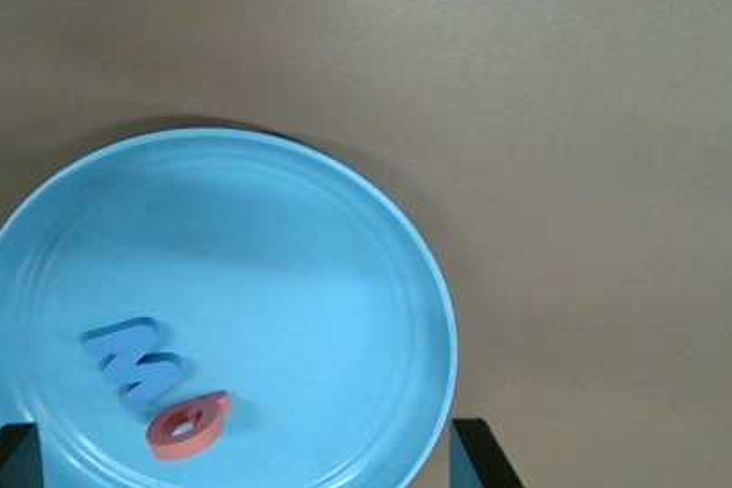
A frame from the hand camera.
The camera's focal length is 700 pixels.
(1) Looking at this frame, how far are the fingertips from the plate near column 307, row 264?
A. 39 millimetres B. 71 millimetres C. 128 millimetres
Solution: C.
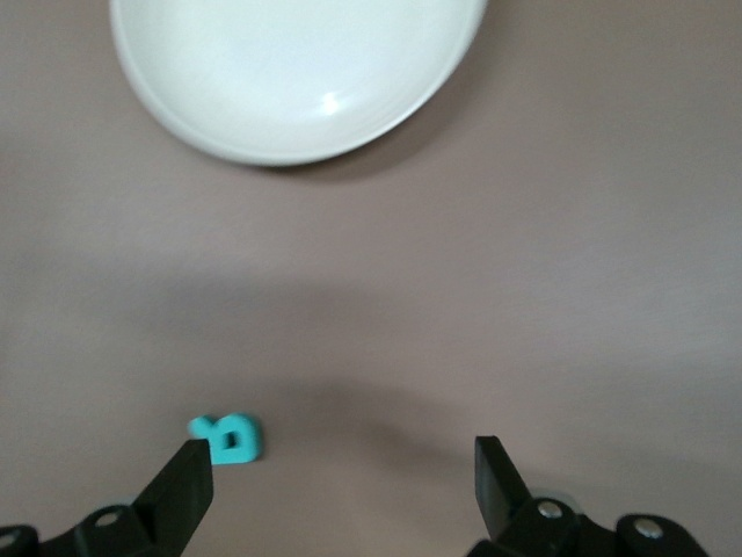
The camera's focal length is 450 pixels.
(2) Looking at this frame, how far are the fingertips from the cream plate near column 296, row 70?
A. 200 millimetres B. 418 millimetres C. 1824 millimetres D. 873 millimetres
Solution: A.
